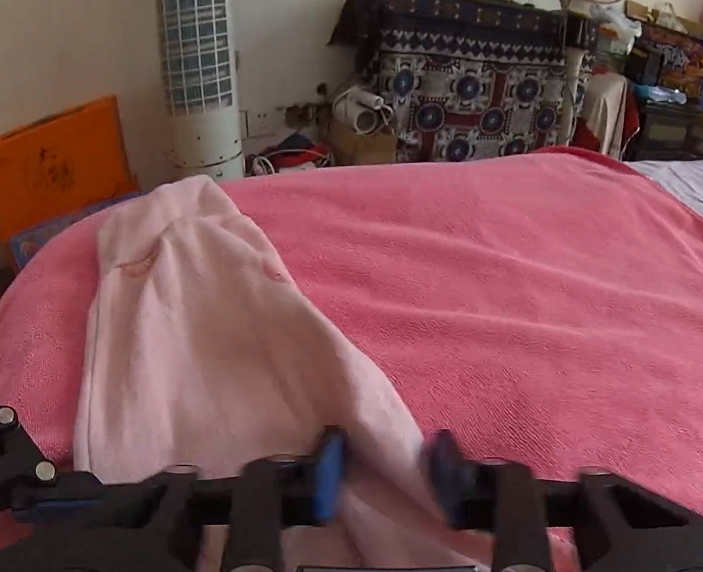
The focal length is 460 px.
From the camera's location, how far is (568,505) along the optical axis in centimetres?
7.9

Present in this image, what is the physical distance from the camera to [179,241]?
0.218 meters

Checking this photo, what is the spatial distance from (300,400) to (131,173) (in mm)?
1275

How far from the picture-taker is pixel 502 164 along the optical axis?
0.353 meters

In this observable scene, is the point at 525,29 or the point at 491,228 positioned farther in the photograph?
the point at 525,29

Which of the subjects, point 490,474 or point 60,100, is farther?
point 60,100

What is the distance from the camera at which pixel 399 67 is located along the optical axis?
112.2 centimetres

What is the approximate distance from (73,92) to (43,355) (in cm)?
122.0

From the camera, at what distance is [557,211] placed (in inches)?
11.74

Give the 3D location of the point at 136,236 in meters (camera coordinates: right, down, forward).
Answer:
(-0.112, -0.027, 0.222)

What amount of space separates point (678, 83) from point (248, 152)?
1.607m

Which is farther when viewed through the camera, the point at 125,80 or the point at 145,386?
the point at 125,80

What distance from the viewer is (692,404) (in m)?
0.169

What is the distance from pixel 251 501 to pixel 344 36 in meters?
1.387

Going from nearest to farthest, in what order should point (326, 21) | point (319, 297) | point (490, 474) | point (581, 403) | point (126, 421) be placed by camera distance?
1. point (490, 474)
2. point (126, 421)
3. point (581, 403)
4. point (319, 297)
5. point (326, 21)

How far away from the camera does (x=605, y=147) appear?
140.8 centimetres

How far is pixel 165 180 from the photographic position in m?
1.289

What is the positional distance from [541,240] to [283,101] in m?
1.223

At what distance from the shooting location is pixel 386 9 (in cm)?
101.4

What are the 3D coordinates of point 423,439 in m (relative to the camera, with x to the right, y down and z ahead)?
(0.023, 0.050, 0.145)

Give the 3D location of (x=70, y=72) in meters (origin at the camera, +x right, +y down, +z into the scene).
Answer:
(-0.782, -0.603, 1.014)

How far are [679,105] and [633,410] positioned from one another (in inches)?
71.51

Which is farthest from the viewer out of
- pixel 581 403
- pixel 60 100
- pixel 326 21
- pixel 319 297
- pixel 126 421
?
pixel 326 21
